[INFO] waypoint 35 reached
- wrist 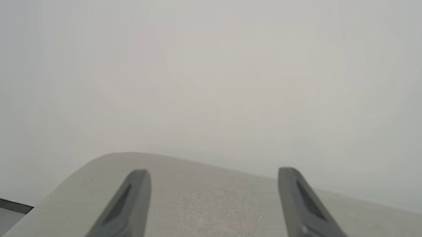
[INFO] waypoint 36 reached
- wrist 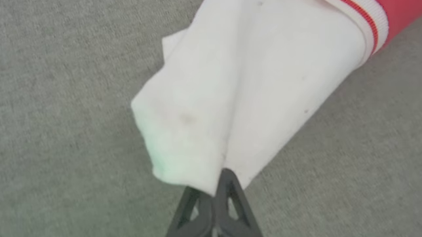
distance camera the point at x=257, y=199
The estimated depth of the point at x=257, y=199 from the camera is 0.168 metres.
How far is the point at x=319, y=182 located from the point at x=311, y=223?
The point at x=319, y=182 and the point at x=311, y=223 are 0.022 metres apart.
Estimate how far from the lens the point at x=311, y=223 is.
The point at x=311, y=223 is at a depth of 0.164 metres.
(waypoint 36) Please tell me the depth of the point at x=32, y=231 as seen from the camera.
Looking through the camera, the point at x=32, y=231 is about 0.167 metres away.
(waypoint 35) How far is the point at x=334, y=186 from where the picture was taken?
Judging by eye, the point at x=334, y=186 is 0.675 metres from the camera.
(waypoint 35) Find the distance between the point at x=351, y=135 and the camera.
The point at x=351, y=135 is at a depth of 0.634 metres.
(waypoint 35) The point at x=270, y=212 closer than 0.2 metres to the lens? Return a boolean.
false
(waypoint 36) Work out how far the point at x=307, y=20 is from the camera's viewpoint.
The distance between the lens and the point at x=307, y=20 is 0.160 metres.
